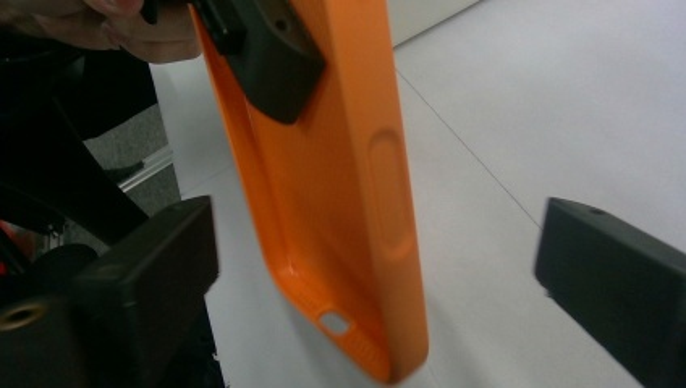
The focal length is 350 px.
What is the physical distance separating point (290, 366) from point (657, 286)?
0.178 metres

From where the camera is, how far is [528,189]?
0.206 metres

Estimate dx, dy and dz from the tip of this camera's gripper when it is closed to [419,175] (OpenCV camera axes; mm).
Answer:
(42, -18, 118)

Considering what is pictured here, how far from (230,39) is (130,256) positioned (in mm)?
50

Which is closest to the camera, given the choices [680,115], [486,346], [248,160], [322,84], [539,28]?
[322,84]

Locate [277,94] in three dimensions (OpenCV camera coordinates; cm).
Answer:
(-1.3, -2.0, 7.1)

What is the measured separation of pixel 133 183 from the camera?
46.94 inches

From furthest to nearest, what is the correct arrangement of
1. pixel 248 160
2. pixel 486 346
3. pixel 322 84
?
1. pixel 486 346
2. pixel 248 160
3. pixel 322 84

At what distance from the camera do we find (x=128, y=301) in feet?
0.217

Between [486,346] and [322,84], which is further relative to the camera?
[486,346]

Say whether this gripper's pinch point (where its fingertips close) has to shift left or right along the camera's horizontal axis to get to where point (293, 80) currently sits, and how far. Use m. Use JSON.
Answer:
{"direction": "left", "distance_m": 0.018}

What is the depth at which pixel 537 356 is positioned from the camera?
0.168 m

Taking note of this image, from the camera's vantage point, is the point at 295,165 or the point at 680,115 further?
the point at 680,115

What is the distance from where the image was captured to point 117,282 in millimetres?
66

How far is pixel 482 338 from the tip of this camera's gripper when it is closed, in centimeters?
11.3

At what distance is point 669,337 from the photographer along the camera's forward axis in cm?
6.7

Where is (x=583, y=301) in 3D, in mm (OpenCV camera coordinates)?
(59, 27, 86)

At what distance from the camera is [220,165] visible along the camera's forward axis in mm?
283

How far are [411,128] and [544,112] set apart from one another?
0.085 meters

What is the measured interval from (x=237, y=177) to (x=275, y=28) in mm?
222

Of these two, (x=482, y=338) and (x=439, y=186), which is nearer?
(x=482, y=338)

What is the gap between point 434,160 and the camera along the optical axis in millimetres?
232

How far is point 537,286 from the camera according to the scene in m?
0.182

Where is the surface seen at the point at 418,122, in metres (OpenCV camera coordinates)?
(0.054, -0.051, 0.250)

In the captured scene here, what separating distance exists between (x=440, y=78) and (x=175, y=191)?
3.527 ft

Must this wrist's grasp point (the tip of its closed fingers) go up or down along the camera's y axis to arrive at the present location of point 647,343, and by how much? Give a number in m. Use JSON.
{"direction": "down", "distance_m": 0.024}

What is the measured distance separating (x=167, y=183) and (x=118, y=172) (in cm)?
21.9
